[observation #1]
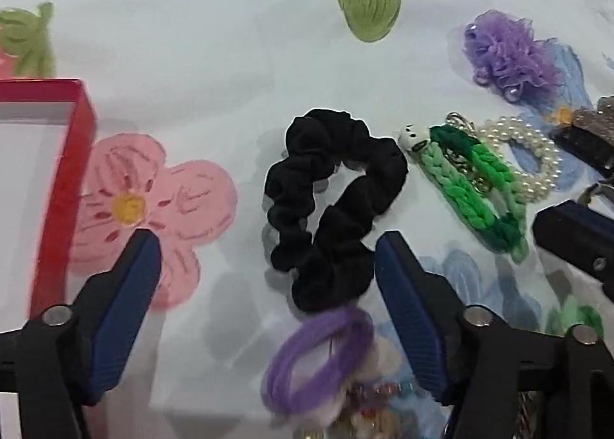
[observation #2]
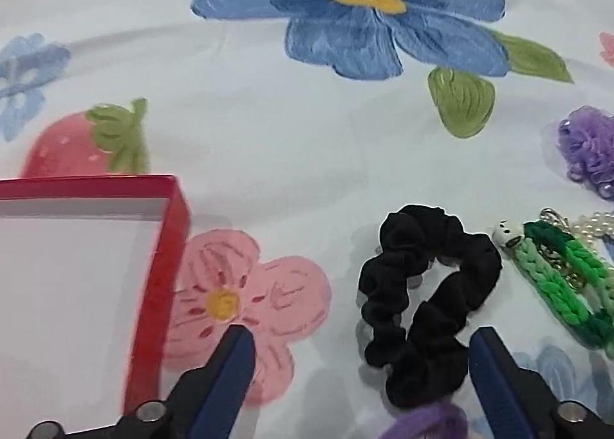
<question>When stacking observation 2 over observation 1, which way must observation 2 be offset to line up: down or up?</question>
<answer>up</answer>
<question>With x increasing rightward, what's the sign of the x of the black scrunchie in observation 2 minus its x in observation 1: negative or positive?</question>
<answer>positive</answer>
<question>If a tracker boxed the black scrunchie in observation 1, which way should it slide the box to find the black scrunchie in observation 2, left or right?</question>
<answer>right</answer>
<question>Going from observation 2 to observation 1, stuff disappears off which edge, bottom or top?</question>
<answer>top</answer>
